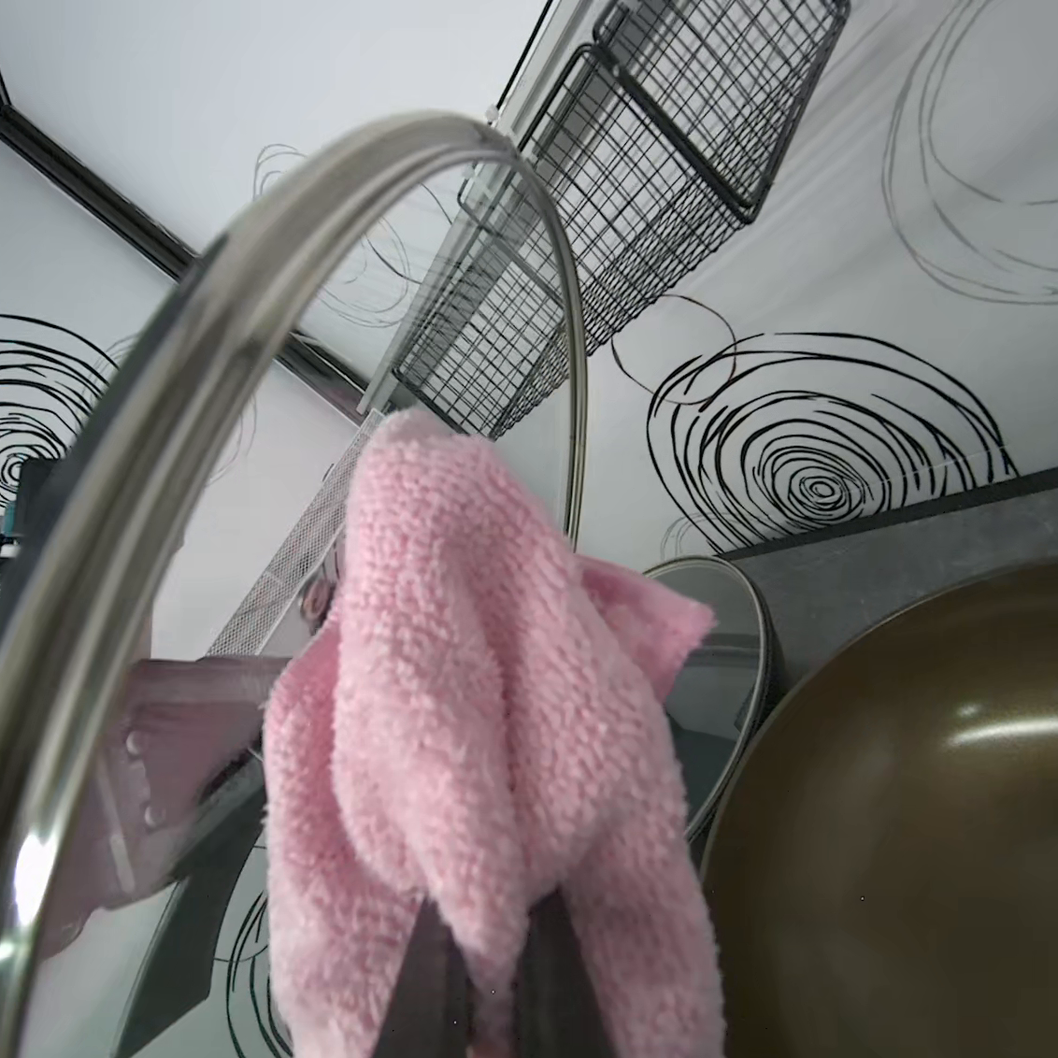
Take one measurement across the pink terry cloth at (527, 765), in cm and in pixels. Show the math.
Real size ~ 6.4 cm
Edges: (264, 772), (675, 762)
Size in pixels = sqrt((675 - 264)**2 + (772 - 762)**2) = 411 px
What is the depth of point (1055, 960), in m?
0.28
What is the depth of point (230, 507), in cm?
80.2
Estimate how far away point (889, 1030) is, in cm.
30.9
